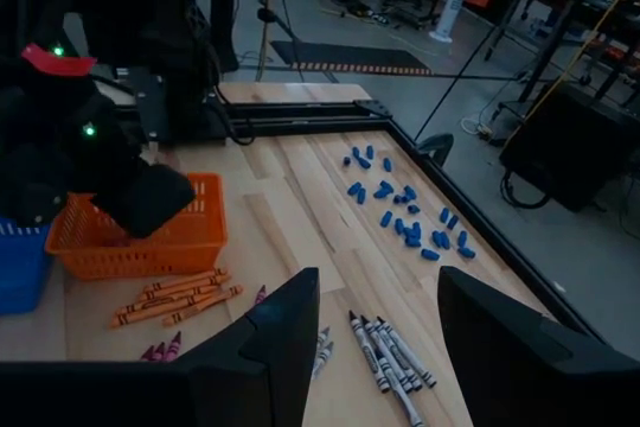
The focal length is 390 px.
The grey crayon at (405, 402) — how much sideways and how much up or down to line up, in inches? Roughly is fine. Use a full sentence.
Lining up the fingers on the grey crayon at (405, 402) means moving them 2 in right and 9 in down.
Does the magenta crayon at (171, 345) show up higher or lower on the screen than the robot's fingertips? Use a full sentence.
The magenta crayon at (171, 345) is lower in the shot.
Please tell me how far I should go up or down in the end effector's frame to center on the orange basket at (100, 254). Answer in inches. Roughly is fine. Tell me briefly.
It's 4 in down in the gripper's frame.
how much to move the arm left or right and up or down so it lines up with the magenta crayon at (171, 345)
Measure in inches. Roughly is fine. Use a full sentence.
For a straight-on approach to the magenta crayon at (171, 345), shift the end effector 6 in left and 7 in down.
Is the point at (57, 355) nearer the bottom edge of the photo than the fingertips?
Yes.
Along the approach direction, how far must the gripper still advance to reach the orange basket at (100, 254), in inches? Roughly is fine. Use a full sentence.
The approach depth from the fingertips to the orange basket at (100, 254) is about 9 in.
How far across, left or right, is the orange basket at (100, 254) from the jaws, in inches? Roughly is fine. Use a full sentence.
The left/right gap between the gripper fingers and the orange basket at (100, 254) measures 9 in left.
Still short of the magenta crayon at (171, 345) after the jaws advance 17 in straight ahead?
No.
